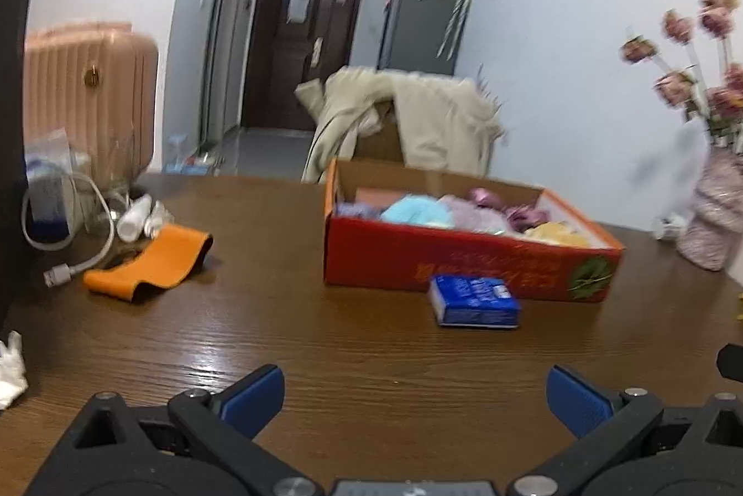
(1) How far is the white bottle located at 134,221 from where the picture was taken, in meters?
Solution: ~0.37 meters
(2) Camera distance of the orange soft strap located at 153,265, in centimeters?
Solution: ~34 centimeters
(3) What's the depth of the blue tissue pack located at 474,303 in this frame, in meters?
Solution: ~0.36 meters
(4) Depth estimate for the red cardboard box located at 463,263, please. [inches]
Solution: ~16 inches
